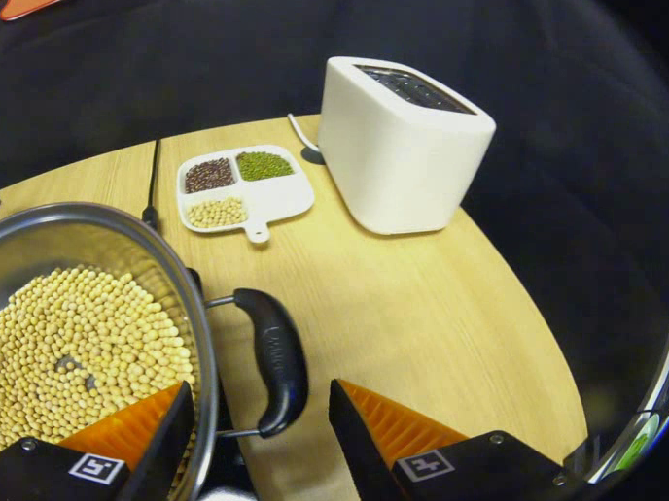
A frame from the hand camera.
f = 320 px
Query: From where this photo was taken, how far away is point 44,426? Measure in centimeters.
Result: 9.7 cm
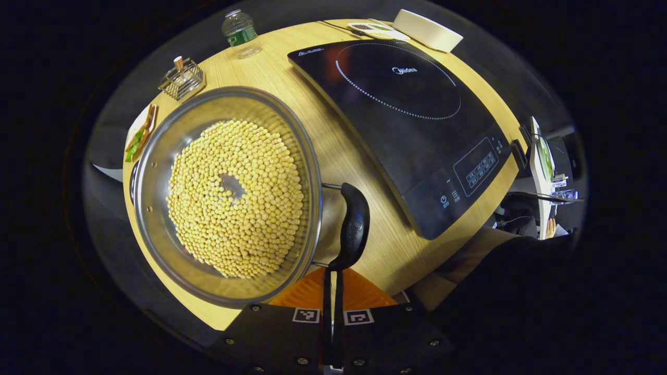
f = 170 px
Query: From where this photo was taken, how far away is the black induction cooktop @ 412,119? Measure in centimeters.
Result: 14.7 cm
